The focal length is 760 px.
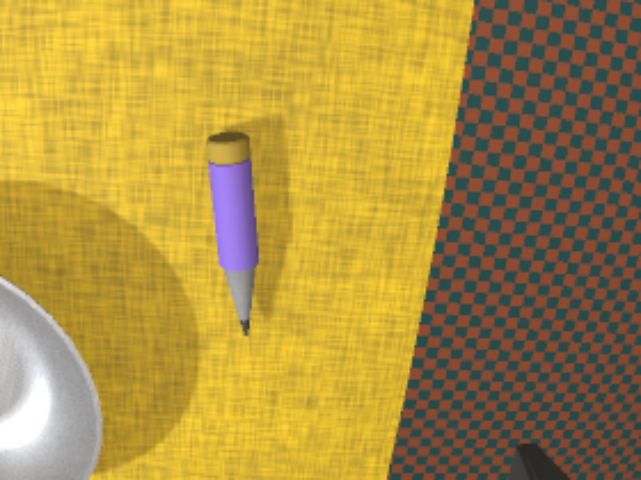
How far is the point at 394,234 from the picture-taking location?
1.175ft

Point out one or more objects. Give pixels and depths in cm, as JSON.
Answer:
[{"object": "marker", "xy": [234, 216], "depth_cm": 32.9}]

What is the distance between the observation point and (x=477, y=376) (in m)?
1.51

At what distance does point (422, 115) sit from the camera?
0.34 metres

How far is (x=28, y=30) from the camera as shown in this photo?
0.31 meters

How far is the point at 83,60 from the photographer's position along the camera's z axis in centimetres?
31.4

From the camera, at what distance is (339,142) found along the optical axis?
1.109 ft

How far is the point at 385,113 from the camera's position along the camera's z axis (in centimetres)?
33.4
